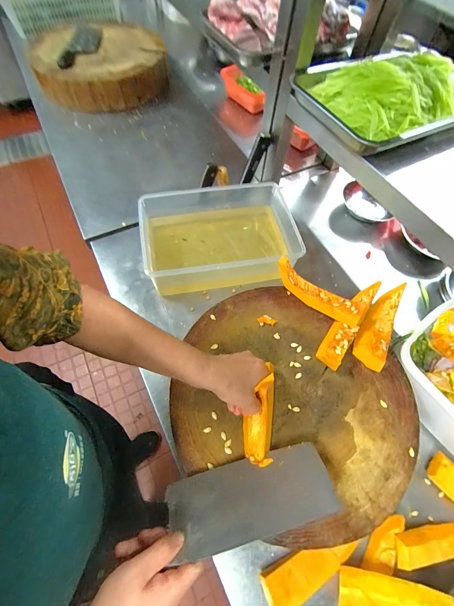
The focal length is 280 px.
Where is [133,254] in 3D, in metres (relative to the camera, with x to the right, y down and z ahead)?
(-0.238, -0.124, 0.717)

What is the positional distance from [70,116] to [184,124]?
403 millimetres

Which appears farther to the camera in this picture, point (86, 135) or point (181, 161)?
point (86, 135)

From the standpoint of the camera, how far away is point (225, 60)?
3.764ft

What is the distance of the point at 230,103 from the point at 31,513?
3.968 feet

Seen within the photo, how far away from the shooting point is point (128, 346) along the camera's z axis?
343 mm

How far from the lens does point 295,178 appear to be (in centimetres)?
91.3

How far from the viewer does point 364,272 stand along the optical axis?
29.20 inches

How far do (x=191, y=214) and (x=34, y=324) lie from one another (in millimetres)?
521

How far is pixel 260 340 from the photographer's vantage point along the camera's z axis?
508mm

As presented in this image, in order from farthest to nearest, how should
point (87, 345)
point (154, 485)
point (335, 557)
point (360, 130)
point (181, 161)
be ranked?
point (154, 485), point (181, 161), point (360, 130), point (335, 557), point (87, 345)

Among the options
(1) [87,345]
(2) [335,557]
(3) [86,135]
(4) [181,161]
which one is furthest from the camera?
(3) [86,135]

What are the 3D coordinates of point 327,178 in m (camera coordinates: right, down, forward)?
(0.334, -0.413, 0.936)

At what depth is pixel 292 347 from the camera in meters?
0.507

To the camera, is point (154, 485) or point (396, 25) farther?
point (154, 485)

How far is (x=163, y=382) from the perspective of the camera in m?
0.575

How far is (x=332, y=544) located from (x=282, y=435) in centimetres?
14.1

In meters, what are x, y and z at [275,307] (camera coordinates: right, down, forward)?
(0.094, 0.008, 0.543)

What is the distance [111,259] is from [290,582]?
0.699 m

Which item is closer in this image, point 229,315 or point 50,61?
point 229,315

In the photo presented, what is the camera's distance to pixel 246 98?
3.239 ft

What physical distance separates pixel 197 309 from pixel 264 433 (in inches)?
12.56

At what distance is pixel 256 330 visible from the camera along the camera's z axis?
0.517 meters
